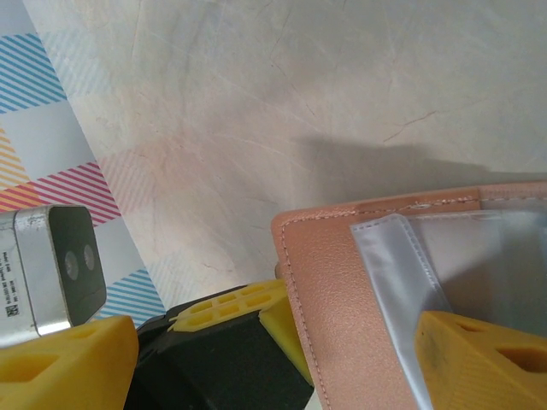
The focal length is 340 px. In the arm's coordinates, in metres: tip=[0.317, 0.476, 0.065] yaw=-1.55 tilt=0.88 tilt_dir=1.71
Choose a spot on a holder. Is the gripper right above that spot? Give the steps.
Holder: at (333, 290)
Where the gripper would land: (378, 258)
Gap right in the picture ≈ 0.002 m
Gap up in the picture ≈ 0.003 m
Picture right, in the arm's axes = (cos(yaw), sin(yaw)) = (cos(-1.55), sin(-1.55)) = (0.021, -1.000)
Picture up, in the arm's axes = (-sin(yaw), cos(yaw)) = (1.000, 0.021)
Move = gap right × picture right + gap up × picture up = 0.002 × (0.021, -1.000) + 0.003 × (1.000, 0.021) = (0.003, -0.002) m
Goal = tip + move = (0.317, 0.476) + (0.003, -0.002) = (0.320, 0.474) m
Length of the move = √(0.003² + (-0.002)²) = 0.004 m
Lined up (within 0.02 m)? 0.004 < 0.02, so yes
